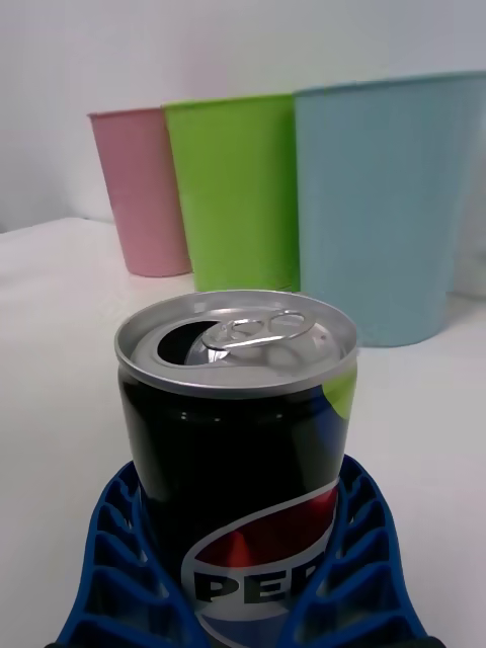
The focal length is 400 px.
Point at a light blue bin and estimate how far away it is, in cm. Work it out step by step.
Location: (380, 192)
Edge pixels: (390, 81), (390, 345)
Size in the image = 345 - 81 = 264 px
Physical size ≈ 21.6 cm
Distance from the camera = focal length * physical size / size in the image = 400 * 21.6 / 264 = 32.7 cm
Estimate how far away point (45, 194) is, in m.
1.05
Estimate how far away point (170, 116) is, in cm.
41.4
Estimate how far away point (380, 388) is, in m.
0.32
